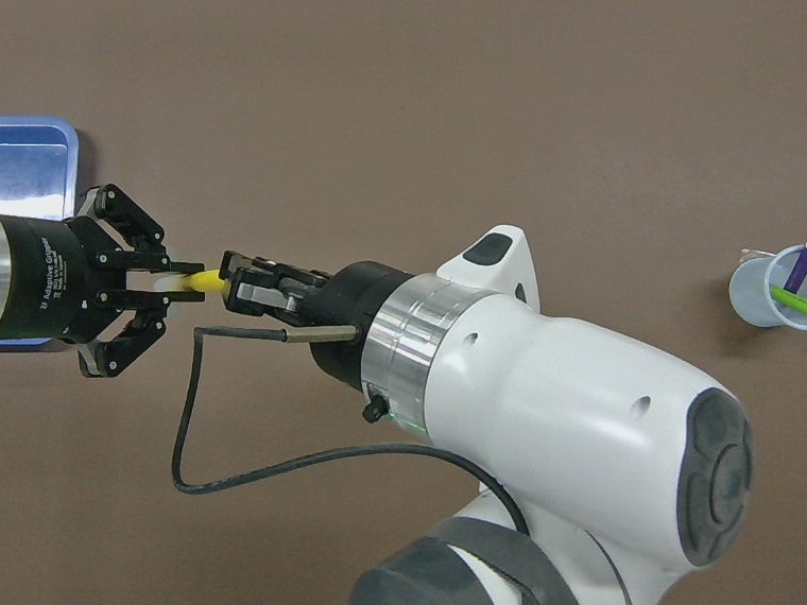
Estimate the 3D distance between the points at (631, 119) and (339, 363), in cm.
63.6
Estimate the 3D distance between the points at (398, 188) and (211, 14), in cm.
33.0
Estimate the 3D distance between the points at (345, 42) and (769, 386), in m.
0.663
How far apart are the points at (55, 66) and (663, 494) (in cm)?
87.4
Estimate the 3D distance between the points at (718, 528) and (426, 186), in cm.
63.3
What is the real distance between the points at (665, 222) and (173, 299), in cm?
60.7
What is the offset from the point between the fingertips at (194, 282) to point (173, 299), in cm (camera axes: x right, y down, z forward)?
-0.6, 1.1, -3.6
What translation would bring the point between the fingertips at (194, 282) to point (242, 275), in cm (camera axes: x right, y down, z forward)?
7.1, -1.3, -15.1
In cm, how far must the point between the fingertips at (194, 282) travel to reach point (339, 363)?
22.0
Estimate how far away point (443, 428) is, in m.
0.354
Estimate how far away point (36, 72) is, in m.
0.901
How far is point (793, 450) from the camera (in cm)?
85.4
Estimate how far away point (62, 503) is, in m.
0.822
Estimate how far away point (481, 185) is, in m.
0.894
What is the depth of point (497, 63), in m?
0.923
